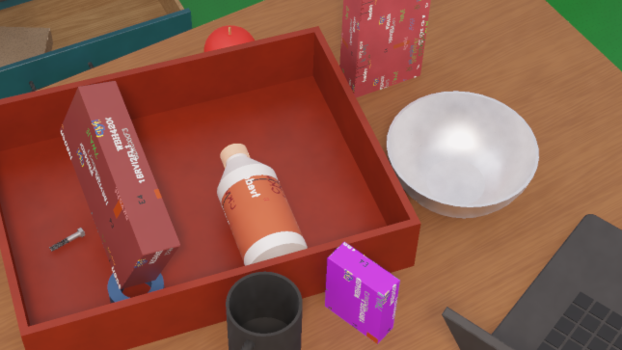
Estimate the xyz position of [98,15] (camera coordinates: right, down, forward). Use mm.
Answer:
(-453, -340, 2483)

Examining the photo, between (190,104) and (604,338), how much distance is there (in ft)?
1.757

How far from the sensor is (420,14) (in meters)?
1.310

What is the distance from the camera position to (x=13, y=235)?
122.8cm

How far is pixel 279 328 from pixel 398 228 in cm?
15.6

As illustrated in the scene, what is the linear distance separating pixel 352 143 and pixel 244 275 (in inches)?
9.68

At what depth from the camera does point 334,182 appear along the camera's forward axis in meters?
1.283

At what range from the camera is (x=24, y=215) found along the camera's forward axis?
124.5cm

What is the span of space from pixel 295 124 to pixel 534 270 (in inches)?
12.66

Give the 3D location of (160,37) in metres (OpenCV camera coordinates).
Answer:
(-0.305, -0.280, 2.358)

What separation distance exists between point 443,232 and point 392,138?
11.6 centimetres

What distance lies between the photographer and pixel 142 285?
3.909 feet

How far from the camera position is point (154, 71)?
1.290m

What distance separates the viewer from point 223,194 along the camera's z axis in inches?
47.64

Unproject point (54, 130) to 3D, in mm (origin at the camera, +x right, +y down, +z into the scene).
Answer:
(-288, -50, 1305)

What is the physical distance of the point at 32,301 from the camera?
1.177 m

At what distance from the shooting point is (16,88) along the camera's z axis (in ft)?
7.472
